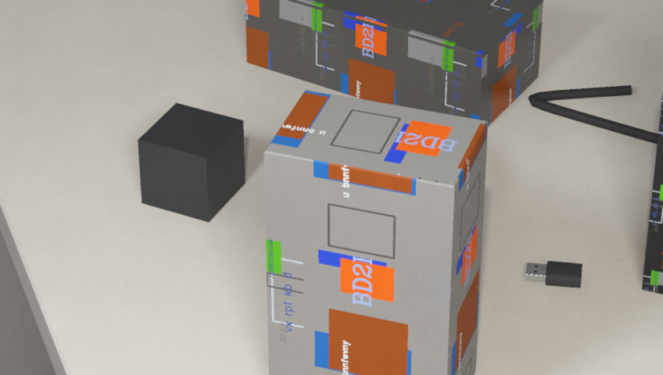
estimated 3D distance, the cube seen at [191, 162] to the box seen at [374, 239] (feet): 0.8
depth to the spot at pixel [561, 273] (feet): 3.9
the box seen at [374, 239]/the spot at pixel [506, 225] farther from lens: spot at pixel [506, 225]
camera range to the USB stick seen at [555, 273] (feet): 3.9
